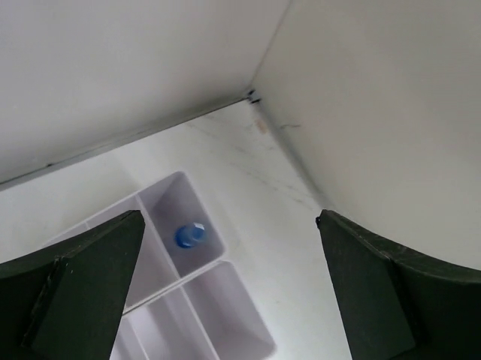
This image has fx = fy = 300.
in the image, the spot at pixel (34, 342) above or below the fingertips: below
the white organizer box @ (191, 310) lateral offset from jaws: left by 0.042 m
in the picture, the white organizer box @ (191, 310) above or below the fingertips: below
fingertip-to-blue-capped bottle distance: 0.163 m
